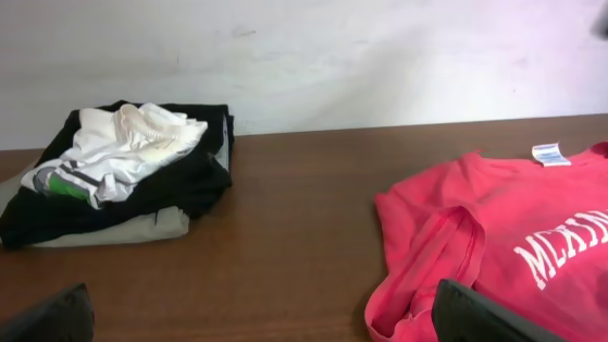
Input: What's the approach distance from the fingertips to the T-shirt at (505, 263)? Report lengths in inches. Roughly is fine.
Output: 7in.
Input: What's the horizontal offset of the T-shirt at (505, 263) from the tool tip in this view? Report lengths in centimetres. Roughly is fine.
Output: Right 21cm.
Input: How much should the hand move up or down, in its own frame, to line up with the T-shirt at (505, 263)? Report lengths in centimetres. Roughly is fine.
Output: Down 14cm.
